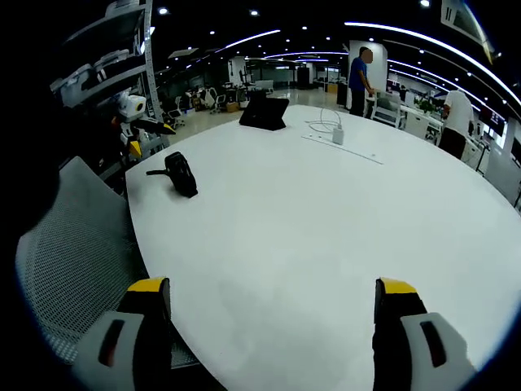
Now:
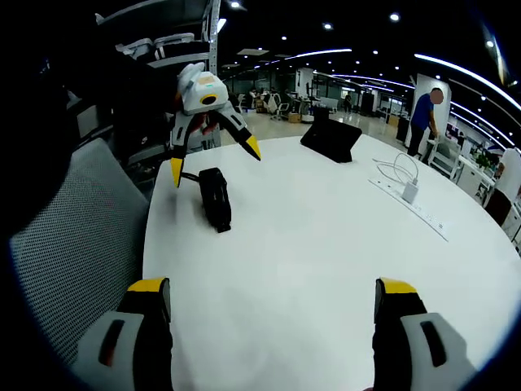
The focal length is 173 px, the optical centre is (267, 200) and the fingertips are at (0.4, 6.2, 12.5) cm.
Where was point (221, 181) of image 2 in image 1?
[182, 159]
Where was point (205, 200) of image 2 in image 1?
[174, 178]
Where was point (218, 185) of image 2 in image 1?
[182, 162]
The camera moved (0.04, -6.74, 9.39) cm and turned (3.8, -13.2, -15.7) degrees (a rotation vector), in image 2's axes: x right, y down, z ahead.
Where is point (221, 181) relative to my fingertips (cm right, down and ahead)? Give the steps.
In image 1: (182, 159)
Lens distortion: too large to triangulate
Depth ≈ 27.6 cm
Right of the camera ≈ -7.7 cm
Down from the camera ≈ -3.1 cm
Offset = (right, down, depth) - fingertips = (-7.7, -3.1, 27.6) - (0.4, 6.2, 12.5) = (-8.1, -9.3, 15.1) cm
Would closing now pinch that exact spot? no
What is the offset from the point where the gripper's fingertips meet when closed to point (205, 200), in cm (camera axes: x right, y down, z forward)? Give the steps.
In image 1: (174, 178)
Lens distortion: too large to triangulate
Depth ≈ 27.7 cm
Right of the camera ≈ -10.4 cm
Down from the camera ≈ 0.1 cm
Offset = (right, down, depth) - fingertips = (-10.4, 0.1, 27.7) - (0.4, 6.2, 12.5) = (-10.8, -6.1, 15.2) cm
Would closing now pinch that exact spot? no
